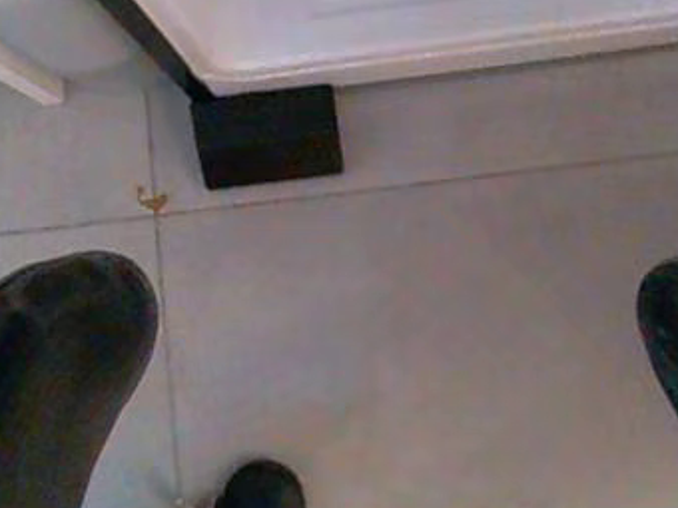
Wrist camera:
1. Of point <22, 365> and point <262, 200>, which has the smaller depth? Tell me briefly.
Point <22, 365> is in front.
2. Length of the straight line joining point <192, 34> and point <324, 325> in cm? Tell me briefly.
Estimated: 25.1 centimetres.
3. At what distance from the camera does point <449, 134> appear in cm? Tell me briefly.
I'd estimate 62.9 centimetres.
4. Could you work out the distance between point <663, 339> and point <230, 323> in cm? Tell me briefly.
roughly 55.7 centimetres
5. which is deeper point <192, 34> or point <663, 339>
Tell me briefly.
Point <192, 34>, it's more distant.
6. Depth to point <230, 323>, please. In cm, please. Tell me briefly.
It's about 63.9 centimetres away.
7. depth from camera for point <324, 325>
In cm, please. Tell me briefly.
The depth is 63.3 centimetres.
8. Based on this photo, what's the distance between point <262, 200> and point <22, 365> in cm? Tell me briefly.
Looks like 57.1 centimetres.
